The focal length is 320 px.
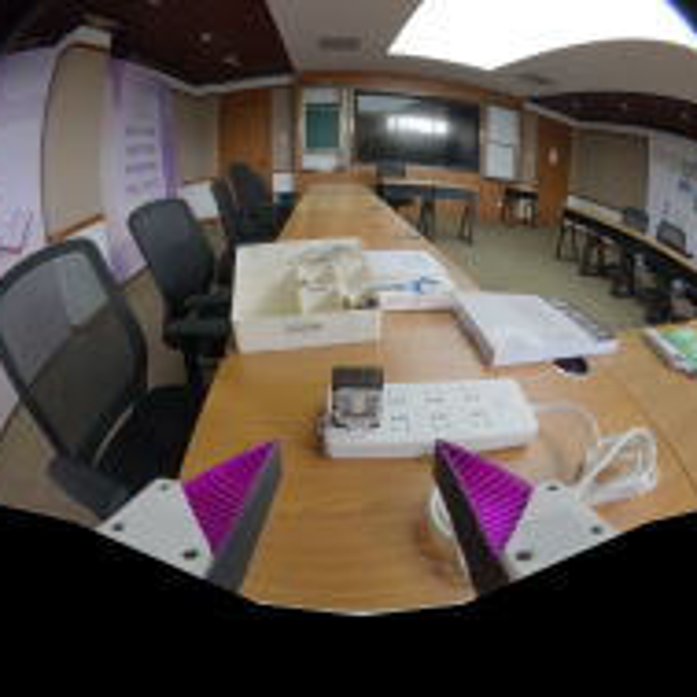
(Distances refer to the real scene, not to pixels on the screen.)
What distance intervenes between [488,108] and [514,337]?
6055mm

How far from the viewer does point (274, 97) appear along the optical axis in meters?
3.965

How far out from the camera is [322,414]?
35.8 centimetres

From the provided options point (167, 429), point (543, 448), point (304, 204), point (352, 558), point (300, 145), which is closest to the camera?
point (352, 558)

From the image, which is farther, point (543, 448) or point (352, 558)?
point (543, 448)

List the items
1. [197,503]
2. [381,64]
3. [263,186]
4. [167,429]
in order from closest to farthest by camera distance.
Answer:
1. [197,503]
2. [167,429]
3. [263,186]
4. [381,64]

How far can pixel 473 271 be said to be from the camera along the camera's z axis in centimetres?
290.2

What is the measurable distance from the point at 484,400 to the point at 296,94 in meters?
5.508

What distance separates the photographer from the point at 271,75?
3.679m

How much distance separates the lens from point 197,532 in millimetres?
75

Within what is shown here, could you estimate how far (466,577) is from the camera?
0.624 feet

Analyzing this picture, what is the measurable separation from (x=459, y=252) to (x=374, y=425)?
11.604ft

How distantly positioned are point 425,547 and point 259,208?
244.4cm

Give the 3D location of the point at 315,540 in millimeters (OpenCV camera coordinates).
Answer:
(-29, 158, 230)

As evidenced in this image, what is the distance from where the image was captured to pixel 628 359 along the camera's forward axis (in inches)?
16.22

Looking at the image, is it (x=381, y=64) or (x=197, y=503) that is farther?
(x=381, y=64)

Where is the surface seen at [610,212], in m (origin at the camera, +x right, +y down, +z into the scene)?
(5.031, -2.512, 4.192)

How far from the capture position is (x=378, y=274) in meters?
0.705

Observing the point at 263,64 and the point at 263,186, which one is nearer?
the point at 263,186

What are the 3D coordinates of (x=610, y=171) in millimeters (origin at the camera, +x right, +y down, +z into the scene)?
(5009, -3273, 3827)

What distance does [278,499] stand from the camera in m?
0.264

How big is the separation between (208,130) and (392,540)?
19.310ft

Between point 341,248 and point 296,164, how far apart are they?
5.022 meters
